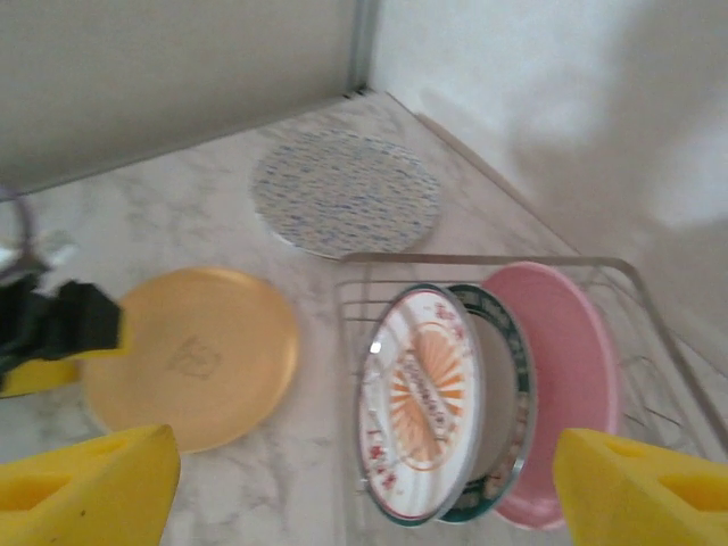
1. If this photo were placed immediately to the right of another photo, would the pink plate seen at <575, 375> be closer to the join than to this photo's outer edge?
no
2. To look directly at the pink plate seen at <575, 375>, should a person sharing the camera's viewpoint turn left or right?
right
